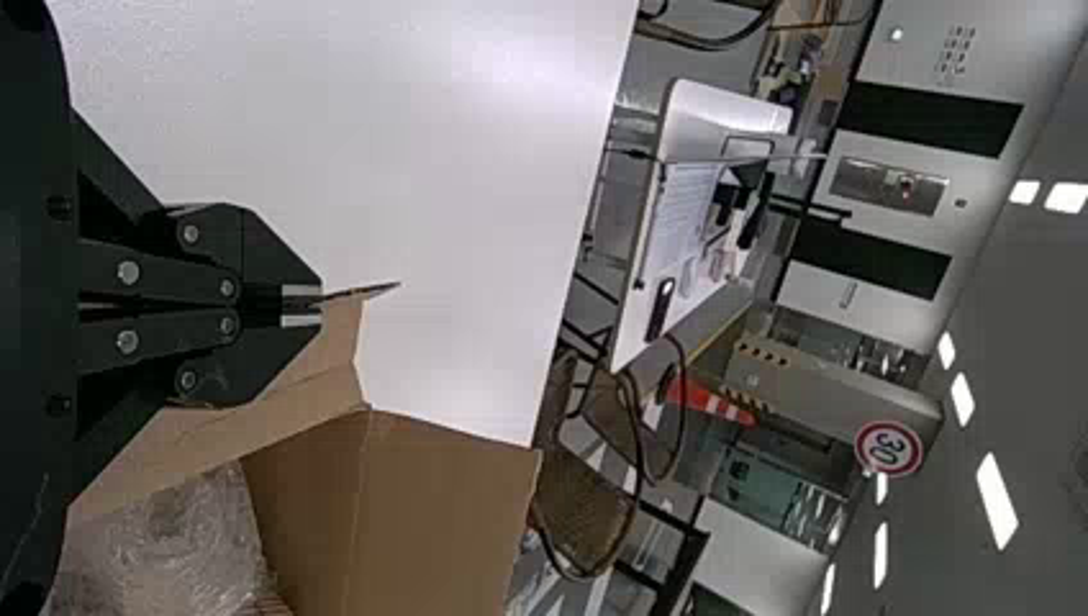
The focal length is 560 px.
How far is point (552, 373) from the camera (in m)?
1.63
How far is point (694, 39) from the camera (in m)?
1.09
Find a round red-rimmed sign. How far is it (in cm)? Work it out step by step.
Position in the image: (889, 450)
Endpoints: (889, 422), (889, 476)
Size in pixels = 476 − 422 = 54 px
Physical size ≈ 43.9 cm
Depth = focal length × physical size ÷ size in pixels = 560 × 43.9 ÷ 54 = 455.3 cm
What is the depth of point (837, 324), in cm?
951.4
